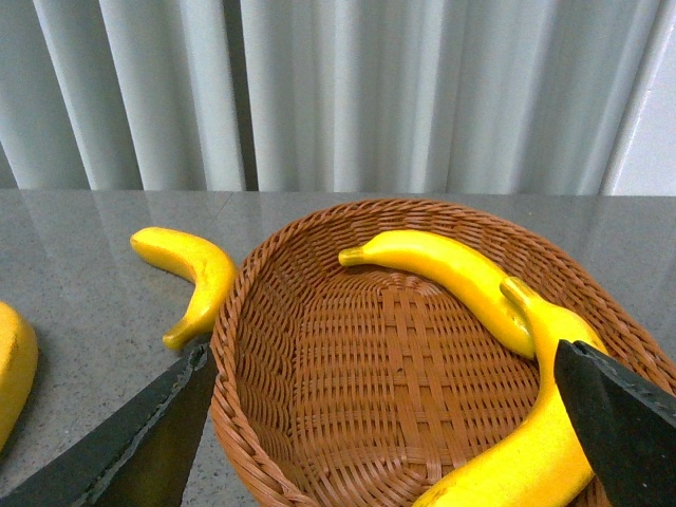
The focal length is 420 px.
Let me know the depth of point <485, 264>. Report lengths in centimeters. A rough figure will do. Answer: 34 cm
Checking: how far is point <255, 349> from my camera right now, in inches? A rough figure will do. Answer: 10 in
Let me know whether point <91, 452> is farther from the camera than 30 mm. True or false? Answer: true
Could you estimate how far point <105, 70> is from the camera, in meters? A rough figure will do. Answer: 0.57 m
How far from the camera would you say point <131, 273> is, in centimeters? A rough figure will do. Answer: 42 cm
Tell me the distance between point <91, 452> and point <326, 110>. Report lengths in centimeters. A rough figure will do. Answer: 58 cm
